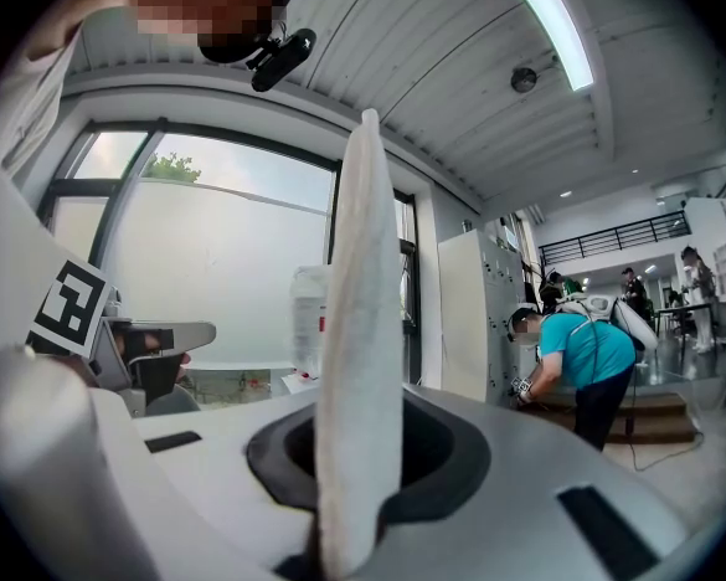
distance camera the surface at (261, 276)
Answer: It's about 121.1 centimetres away.
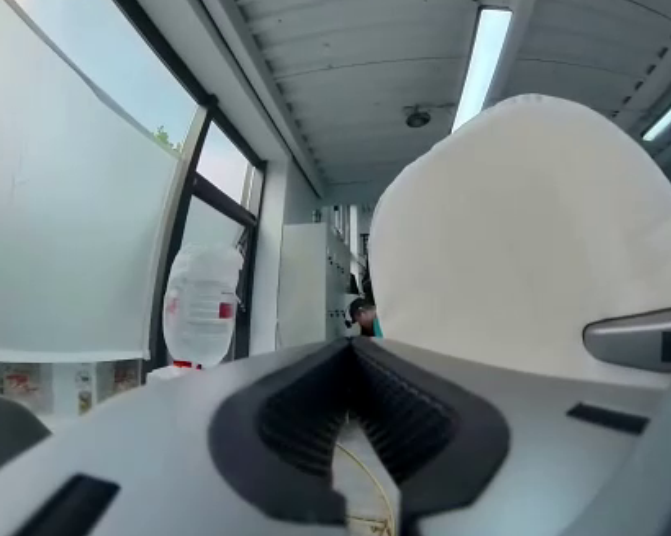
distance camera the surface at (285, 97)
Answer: It's about 179.2 centimetres away.
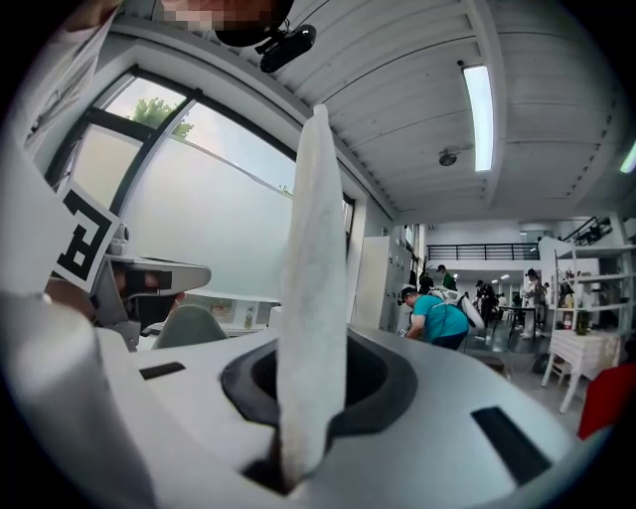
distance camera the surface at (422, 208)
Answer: It's about 267.6 centimetres away.
